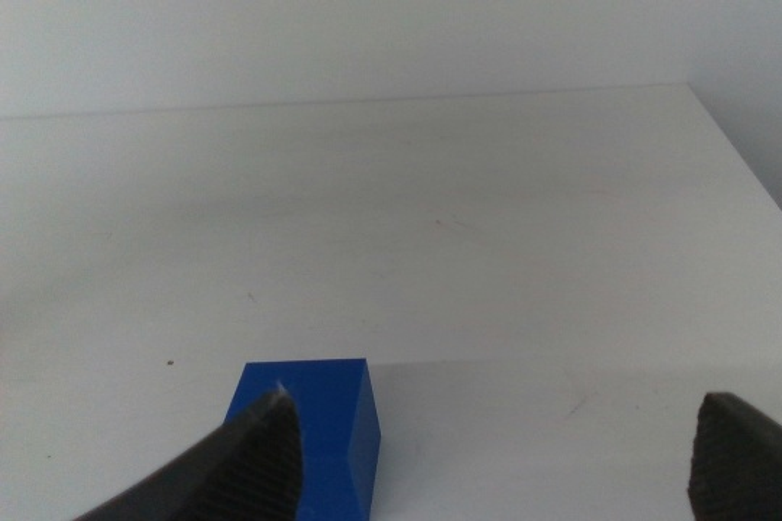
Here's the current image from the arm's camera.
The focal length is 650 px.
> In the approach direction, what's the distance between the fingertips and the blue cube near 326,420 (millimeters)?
117
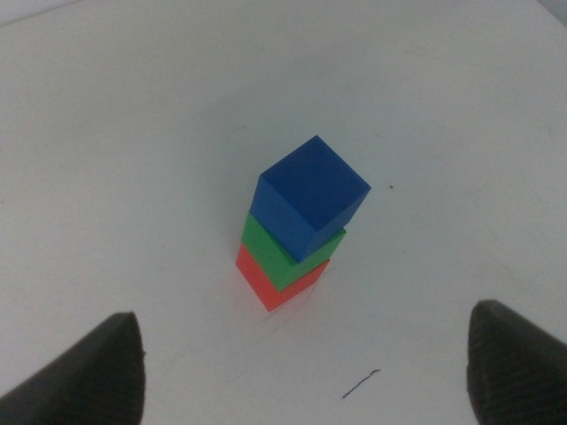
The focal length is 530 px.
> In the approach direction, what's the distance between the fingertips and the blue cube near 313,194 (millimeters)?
203
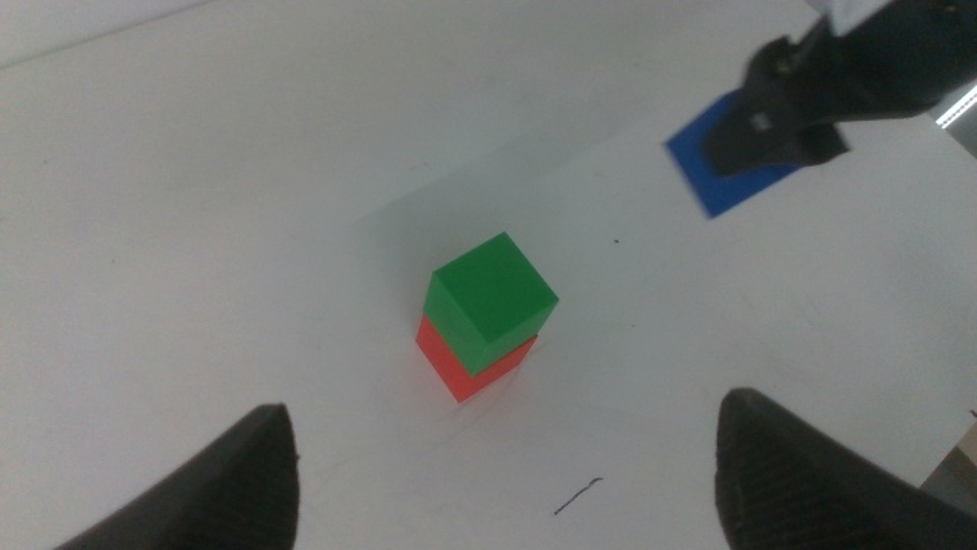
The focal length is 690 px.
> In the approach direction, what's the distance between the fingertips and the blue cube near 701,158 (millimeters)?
213
